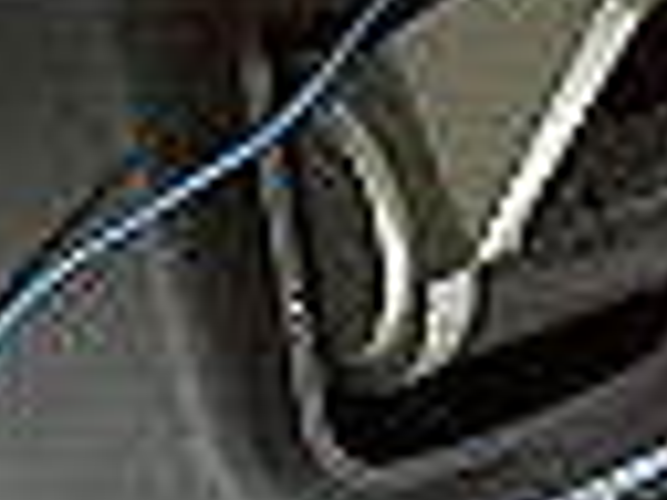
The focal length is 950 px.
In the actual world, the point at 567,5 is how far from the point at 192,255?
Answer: Somewhere around 15.6 cm.
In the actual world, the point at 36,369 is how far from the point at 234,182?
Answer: Somewhere around 10.0 cm.
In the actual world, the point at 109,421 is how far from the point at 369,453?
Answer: Somewhere around 10.4 cm.
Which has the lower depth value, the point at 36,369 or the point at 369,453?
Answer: The nearer one is the point at 36,369.
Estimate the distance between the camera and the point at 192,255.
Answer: I'd estimate 35.5 cm.
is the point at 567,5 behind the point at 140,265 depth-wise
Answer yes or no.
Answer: No
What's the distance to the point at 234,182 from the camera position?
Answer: 35.1 cm.
